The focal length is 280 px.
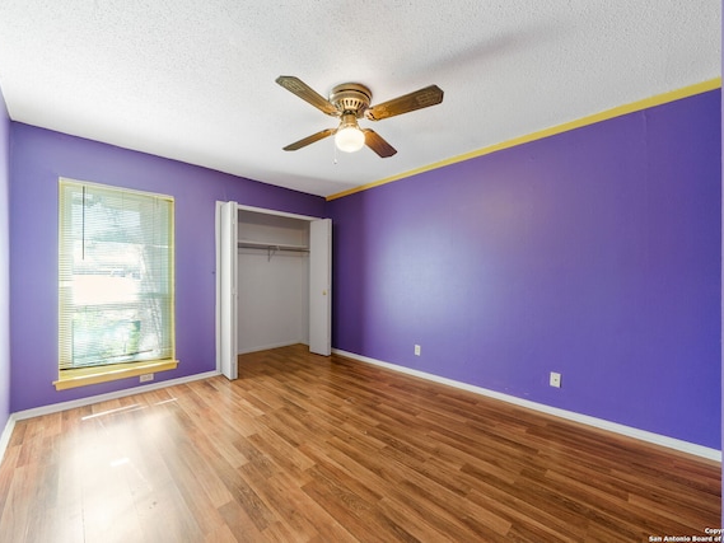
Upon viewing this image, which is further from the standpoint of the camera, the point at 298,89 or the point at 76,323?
the point at 76,323

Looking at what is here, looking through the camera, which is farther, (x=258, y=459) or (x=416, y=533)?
(x=258, y=459)

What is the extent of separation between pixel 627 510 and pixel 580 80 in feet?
8.45

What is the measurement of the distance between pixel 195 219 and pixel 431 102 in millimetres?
2934

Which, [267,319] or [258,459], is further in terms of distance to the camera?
[267,319]

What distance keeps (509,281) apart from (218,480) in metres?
2.84

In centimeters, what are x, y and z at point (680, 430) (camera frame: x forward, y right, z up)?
(206, 223, -112)

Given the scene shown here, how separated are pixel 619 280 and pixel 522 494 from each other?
5.78 ft

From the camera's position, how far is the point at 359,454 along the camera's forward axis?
1919mm

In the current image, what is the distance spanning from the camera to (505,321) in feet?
9.25

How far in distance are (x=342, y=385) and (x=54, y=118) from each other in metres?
3.61

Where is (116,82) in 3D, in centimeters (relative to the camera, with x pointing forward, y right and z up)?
(179, -166, 128)

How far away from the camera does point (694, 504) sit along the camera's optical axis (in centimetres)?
159

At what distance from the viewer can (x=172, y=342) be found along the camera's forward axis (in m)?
3.07

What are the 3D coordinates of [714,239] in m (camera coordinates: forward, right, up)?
(1.96, 2.34, 0.21)

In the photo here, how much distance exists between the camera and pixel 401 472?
5.77 feet

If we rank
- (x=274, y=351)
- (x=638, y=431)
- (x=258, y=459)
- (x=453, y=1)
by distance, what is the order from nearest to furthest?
1. (x=453, y=1)
2. (x=258, y=459)
3. (x=638, y=431)
4. (x=274, y=351)

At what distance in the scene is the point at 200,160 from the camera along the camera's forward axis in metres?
3.13

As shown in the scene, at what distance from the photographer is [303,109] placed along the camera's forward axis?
2.14 m

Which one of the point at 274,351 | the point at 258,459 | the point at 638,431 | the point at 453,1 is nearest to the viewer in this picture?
the point at 453,1

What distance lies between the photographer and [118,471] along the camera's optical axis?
1689mm

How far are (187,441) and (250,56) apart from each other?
8.65 ft

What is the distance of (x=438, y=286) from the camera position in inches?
130
